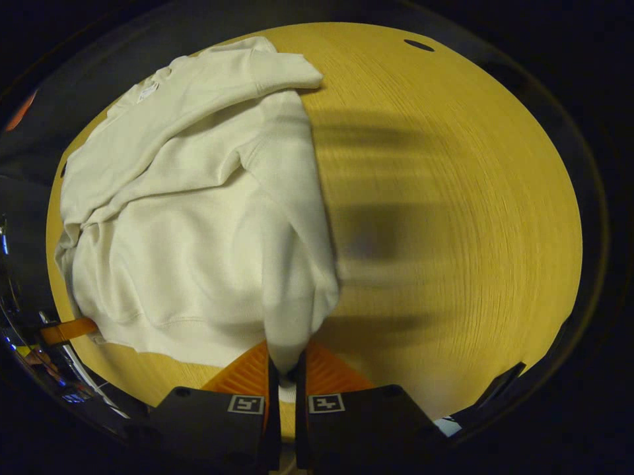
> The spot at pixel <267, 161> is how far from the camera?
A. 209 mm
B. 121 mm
B
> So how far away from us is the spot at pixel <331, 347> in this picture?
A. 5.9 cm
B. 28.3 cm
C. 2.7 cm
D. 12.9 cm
D
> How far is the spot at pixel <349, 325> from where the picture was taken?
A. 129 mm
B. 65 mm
A
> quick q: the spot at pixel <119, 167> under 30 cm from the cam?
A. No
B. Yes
B
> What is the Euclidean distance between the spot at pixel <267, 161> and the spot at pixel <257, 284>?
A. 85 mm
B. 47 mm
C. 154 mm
A
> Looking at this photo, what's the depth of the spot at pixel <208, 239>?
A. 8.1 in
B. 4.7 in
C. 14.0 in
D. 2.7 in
B
